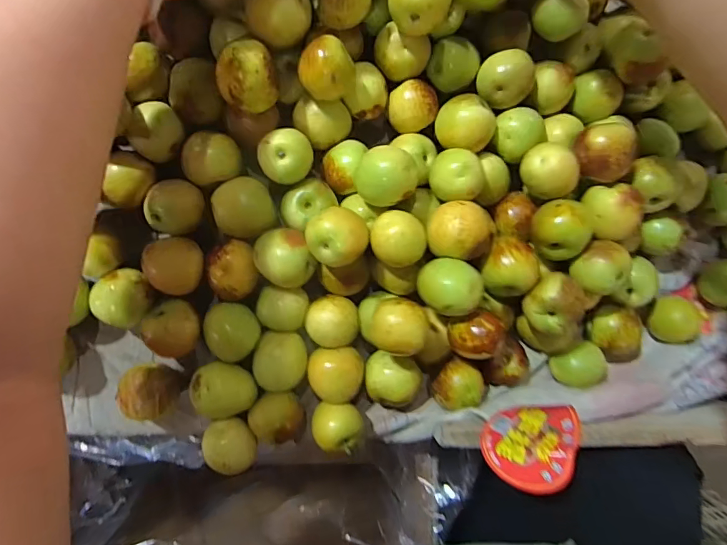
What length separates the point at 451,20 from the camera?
1.108ft

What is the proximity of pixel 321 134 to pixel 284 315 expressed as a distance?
134 millimetres

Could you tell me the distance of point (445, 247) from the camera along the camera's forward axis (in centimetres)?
31.0

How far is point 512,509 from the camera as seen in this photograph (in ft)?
1.34

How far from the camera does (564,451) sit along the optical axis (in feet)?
1.13

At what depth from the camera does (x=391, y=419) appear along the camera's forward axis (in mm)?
366

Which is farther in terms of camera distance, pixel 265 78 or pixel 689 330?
pixel 689 330

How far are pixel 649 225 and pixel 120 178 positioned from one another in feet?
1.34

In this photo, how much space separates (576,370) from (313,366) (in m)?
0.21

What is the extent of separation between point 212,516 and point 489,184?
0.46m

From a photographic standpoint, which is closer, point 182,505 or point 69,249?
point 69,249

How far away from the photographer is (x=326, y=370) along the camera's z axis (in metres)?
0.34

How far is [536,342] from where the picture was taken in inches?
14.32

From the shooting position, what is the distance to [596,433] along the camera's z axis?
348mm

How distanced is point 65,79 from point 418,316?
0.22 meters

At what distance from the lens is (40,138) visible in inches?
7.17

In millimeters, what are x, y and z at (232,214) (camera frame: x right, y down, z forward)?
(-92, -41, 320)

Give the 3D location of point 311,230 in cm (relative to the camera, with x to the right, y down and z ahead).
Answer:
(-3.4, -2.7, 30.2)

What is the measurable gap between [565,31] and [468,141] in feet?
0.35

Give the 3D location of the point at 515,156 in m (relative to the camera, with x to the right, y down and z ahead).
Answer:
(0.114, -0.086, 0.342)

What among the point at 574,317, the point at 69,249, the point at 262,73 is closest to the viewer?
the point at 69,249

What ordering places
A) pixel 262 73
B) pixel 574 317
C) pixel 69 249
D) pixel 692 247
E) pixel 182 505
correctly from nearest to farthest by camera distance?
1. pixel 69 249
2. pixel 262 73
3. pixel 574 317
4. pixel 692 247
5. pixel 182 505

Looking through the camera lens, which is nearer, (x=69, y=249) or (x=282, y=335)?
(x=69, y=249)
